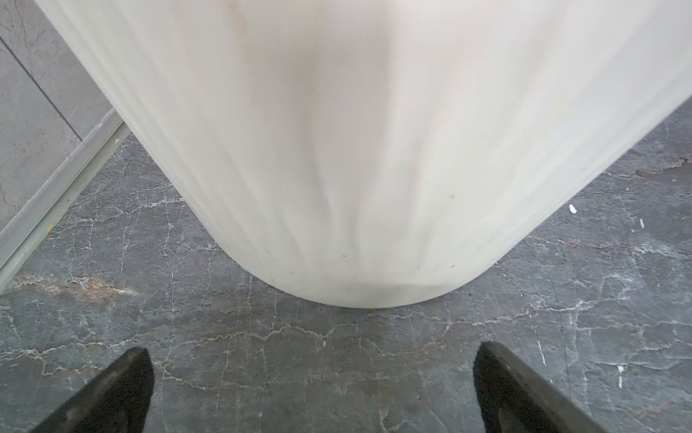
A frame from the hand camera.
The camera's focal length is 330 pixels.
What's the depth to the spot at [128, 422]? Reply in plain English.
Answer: Its depth is about 3 inches.
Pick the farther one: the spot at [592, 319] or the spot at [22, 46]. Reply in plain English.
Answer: That would be the spot at [22, 46].
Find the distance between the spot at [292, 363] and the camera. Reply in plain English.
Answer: Somewhere near 6 inches.
